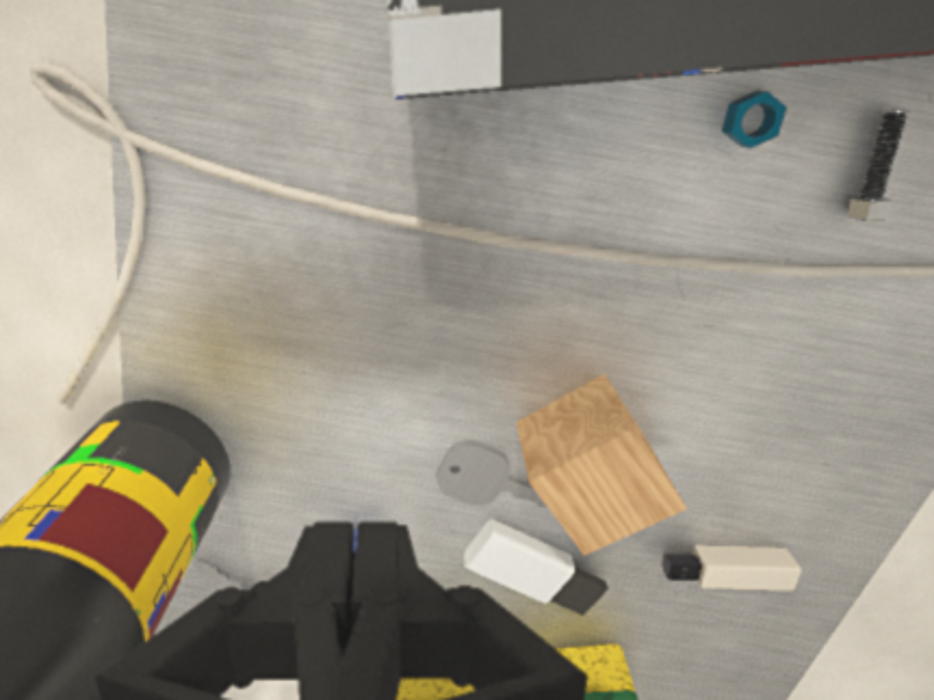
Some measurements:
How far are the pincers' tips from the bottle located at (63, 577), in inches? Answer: 3.0
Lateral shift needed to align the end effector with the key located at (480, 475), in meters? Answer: right 0.040
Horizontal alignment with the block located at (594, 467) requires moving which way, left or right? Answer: right
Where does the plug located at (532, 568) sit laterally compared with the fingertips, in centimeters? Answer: right 6.2
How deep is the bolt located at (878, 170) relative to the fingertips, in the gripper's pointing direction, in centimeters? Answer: 7.0
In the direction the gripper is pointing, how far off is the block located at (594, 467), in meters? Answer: 0.046
